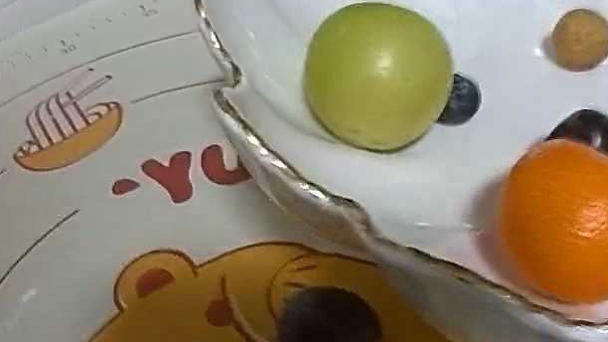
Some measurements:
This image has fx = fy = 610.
- How wide do my fingers need to spread to hold the green apple at pixel (376, 78)?
- 4.7 cm
- Camera distance of the green apple at pixel (376, 78)?
- 18.5 cm
